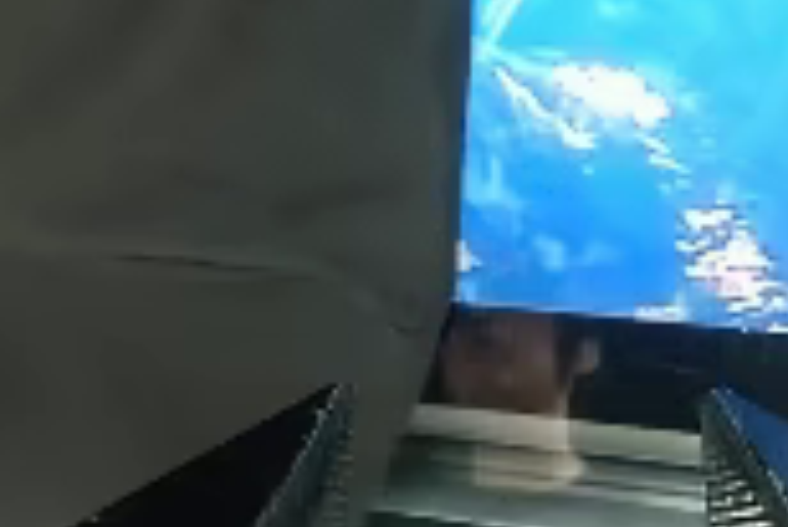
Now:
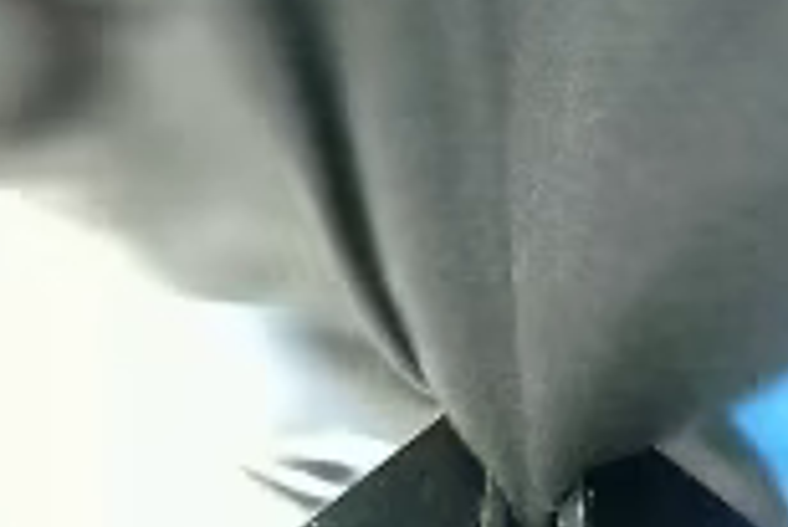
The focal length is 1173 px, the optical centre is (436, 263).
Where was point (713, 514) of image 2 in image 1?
on the gripper
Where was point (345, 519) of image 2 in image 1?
on the gripper
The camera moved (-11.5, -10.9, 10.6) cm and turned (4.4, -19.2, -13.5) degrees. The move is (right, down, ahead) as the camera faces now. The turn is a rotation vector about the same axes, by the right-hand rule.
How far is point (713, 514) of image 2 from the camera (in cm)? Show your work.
In image 1: it moves with the camera, so can't triangulate
Depth by eye: about 12.8 cm
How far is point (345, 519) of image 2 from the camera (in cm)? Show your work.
In image 1: it moves with the camera, so can't triangulate
Depth by eye: about 12.6 cm
